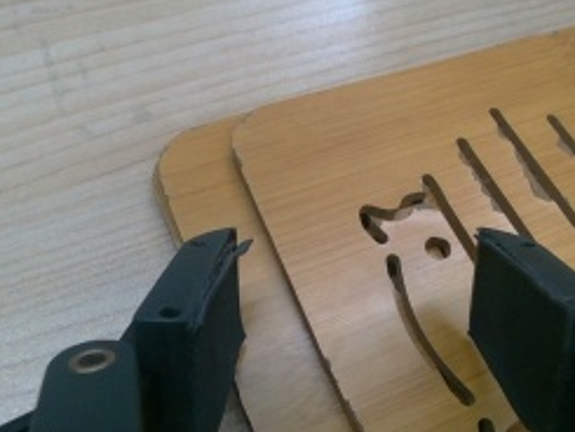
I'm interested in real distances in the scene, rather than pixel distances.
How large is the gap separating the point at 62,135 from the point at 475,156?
0.113 m

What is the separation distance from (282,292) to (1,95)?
0.102 m

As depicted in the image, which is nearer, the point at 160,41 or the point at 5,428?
the point at 5,428

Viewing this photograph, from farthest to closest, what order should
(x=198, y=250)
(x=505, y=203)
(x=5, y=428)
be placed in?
(x=505, y=203) → (x=198, y=250) → (x=5, y=428)

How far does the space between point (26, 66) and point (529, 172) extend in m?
0.148

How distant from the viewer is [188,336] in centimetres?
6.6

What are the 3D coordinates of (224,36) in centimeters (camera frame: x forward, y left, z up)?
(16.8, 2.0, 5.8)

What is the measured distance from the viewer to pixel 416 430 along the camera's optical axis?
0.101 meters

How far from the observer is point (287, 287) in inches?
4.62

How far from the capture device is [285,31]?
17.1 centimetres

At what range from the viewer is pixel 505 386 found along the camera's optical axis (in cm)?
8.2

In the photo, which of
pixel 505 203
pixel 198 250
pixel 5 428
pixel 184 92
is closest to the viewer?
pixel 5 428

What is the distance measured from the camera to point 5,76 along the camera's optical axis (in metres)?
0.154

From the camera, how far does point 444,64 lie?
15.3cm

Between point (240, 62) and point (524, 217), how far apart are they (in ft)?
0.315

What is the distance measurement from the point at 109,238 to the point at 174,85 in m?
0.053

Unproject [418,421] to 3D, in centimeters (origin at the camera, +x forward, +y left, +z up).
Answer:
(10.2, -2.7, -4.2)

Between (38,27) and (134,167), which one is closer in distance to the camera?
(134,167)

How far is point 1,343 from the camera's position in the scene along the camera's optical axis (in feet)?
0.377

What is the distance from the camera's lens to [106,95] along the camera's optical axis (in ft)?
0.501

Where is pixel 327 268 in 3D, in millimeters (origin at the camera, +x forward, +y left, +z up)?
(118, -9, -12)

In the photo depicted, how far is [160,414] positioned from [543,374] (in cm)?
5.4

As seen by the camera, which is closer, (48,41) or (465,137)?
(465,137)
